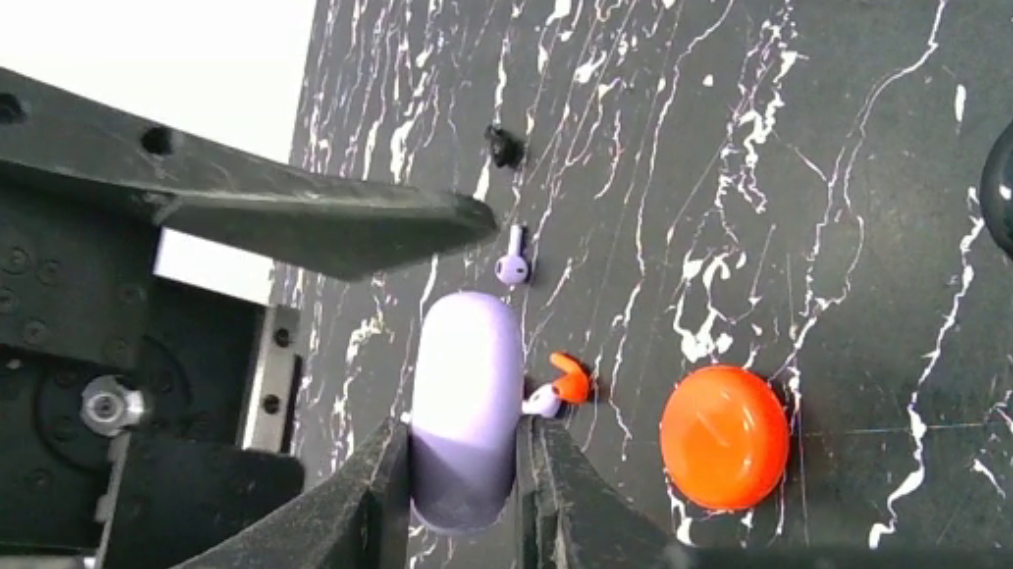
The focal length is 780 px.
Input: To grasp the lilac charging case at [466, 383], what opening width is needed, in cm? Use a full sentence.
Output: The lilac charging case at [466, 383] is roughly 1.9 centimeters across.
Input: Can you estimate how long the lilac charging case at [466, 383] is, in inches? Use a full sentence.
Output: Along its longest axis, the lilac charging case at [466, 383] measures 1.8 inches.
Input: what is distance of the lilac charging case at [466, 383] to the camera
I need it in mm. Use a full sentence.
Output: Along the camera's viewing axis, the lilac charging case at [466, 383] is 137 millimeters out.
